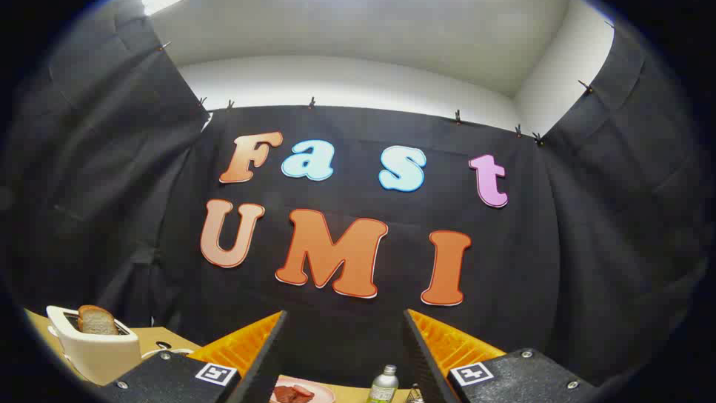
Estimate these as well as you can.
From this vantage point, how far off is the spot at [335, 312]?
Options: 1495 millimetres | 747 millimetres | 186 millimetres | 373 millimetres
747 millimetres
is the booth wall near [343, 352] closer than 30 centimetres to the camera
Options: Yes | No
No
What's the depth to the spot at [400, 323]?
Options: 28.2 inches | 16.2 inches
28.2 inches
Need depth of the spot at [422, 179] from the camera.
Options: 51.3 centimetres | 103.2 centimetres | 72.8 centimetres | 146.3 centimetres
103.2 centimetres
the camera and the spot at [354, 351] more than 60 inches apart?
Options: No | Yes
No
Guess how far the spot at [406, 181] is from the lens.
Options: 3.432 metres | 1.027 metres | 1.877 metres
1.027 metres
